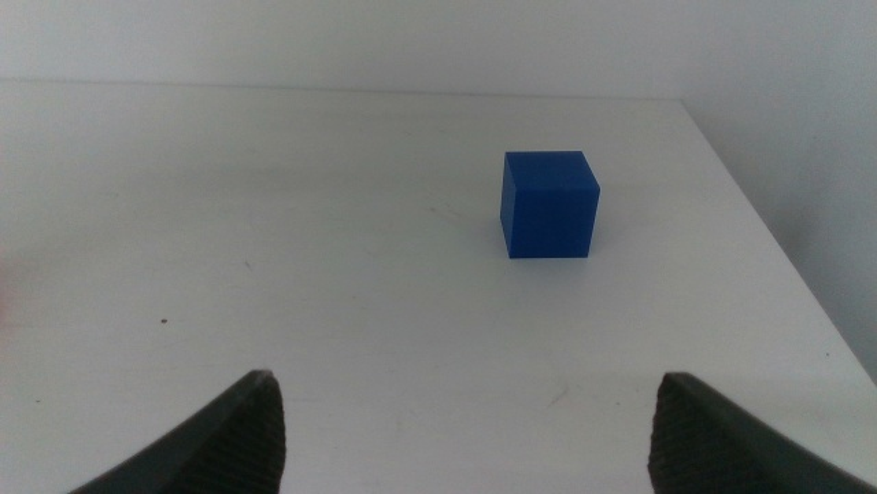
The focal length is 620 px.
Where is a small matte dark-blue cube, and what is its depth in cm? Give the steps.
Location: (550, 183)
Edges: (550, 153), (550, 257)
Size in pixels = 257 - 153 = 104 px
Physical size ≈ 6.8 cm
Depth = focal length · physical size / size in pixels = 620 · 6.8 / 104 = 40.5 cm
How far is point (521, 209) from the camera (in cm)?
37.8
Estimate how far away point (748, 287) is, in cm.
37.6
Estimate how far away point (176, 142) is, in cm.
52.9
